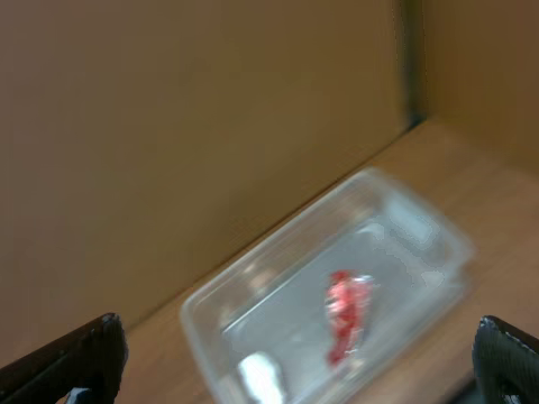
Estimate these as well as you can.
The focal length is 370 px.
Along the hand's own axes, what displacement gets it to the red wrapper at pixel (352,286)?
7.1 centimeters right; 23.9 centimeters down; 32.9 centimeters forward.
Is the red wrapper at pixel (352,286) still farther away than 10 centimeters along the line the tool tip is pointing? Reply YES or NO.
YES.
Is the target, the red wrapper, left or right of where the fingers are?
Right.
